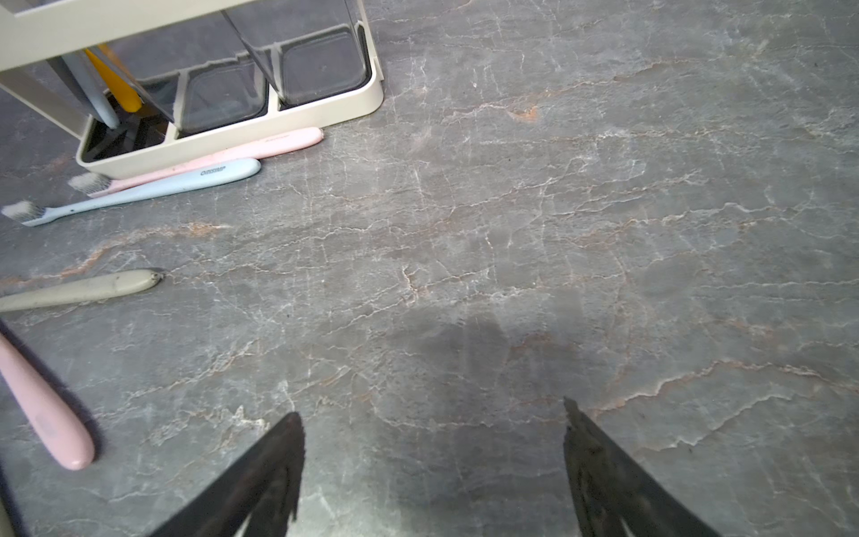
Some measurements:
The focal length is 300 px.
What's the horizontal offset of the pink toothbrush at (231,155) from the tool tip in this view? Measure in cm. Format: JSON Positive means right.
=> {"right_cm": -14.9}
